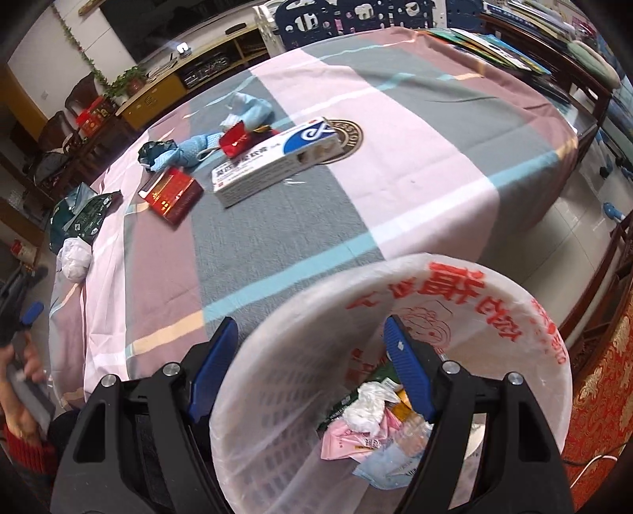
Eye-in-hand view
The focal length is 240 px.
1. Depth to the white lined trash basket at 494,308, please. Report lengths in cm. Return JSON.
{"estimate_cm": 14.3}
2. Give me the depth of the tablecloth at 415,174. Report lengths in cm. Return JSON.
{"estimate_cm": 19.8}
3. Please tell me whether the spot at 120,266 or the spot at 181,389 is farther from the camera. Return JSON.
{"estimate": "spot at 120,266"}
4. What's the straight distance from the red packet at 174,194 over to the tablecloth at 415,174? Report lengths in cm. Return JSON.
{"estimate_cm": 25.5}
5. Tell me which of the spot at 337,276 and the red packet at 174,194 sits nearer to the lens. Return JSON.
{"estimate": "spot at 337,276"}
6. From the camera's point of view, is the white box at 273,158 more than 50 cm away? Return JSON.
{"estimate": false}
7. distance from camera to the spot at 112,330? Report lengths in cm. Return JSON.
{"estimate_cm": 20.6}
